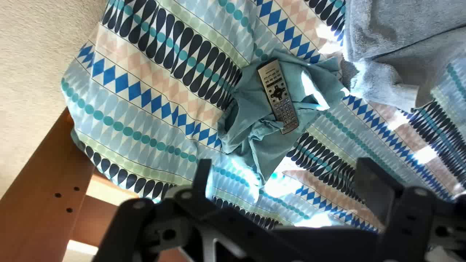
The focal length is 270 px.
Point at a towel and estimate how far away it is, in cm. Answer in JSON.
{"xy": [404, 47], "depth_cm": 64.1}
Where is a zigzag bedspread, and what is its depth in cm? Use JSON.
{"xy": [146, 105], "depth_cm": 50.9}
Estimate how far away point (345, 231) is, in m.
0.093
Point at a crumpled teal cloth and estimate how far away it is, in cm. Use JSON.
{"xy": [271, 149], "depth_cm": 67.1}
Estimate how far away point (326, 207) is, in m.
0.897
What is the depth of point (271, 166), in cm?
69.8
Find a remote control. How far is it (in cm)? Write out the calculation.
Location: (279, 96)
Endpoints: (267, 62), (289, 132)
Size in pixels = sqrt((289 - 267)^2 + (132 - 62)^2) = 73 px
Real size: about 18.1 cm
Distance from the camera = focal length * real size / size in pixels = 270 * 18.1 / 73 = 66.9 cm
